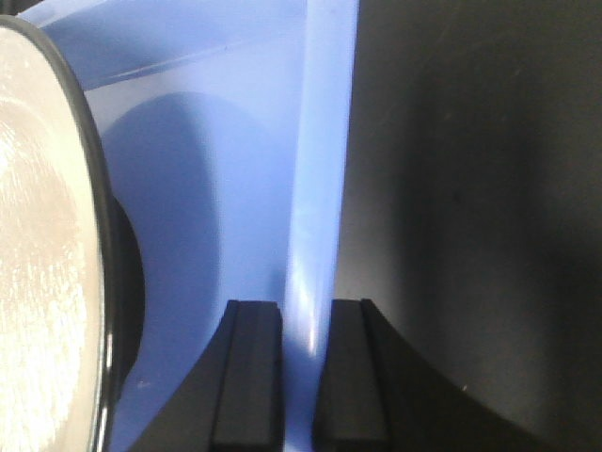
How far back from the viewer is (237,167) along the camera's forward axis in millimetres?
167

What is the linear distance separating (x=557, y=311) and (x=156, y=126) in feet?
0.856

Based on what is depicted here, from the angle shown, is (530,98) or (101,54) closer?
(101,54)

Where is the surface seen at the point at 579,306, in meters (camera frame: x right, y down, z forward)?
(0.171, 0.058, 0.287)

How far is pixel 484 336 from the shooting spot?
317mm

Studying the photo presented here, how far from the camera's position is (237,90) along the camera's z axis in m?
0.167

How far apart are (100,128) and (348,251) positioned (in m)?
0.222

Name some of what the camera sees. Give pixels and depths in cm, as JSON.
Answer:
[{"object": "disk", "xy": [38, 282], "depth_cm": 16.9}]

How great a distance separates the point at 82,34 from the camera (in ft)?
0.602

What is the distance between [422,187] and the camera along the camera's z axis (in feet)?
1.141

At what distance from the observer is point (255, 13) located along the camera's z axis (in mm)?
153

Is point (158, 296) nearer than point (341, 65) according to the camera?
No

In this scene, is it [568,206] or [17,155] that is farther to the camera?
[568,206]

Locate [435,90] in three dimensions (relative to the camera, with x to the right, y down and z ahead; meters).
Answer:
(0.099, -0.088, 0.341)

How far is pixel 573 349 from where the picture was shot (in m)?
0.294

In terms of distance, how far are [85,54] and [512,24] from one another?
0.847 feet

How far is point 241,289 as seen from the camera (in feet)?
0.537

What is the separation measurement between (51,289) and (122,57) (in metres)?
0.095
